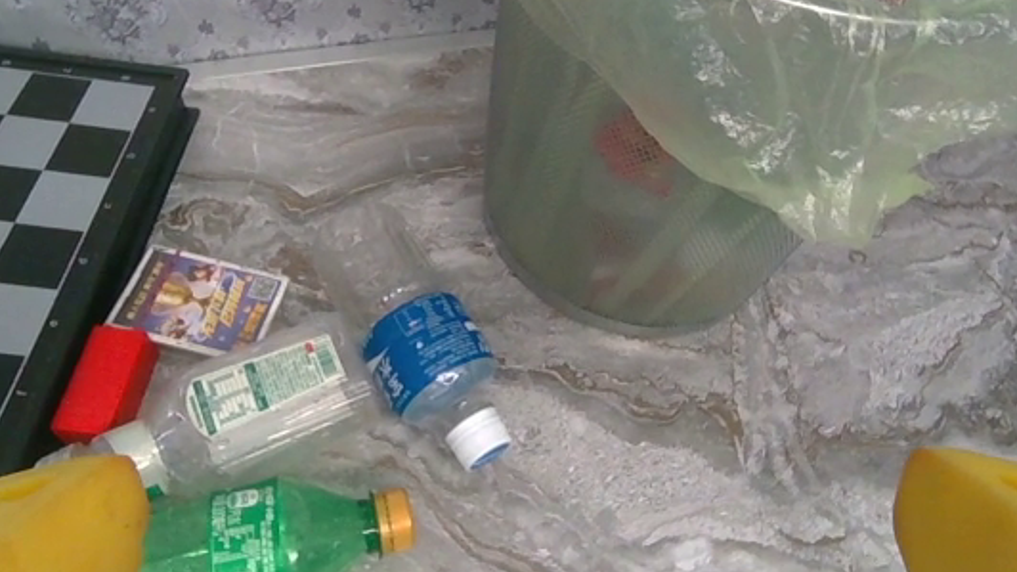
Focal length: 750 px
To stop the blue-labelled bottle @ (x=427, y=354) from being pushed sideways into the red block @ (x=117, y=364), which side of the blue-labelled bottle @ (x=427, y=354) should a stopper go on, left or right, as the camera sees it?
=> Left
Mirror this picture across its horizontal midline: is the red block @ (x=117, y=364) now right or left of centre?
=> Left
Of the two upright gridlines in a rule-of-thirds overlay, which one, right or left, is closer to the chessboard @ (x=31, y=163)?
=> Left
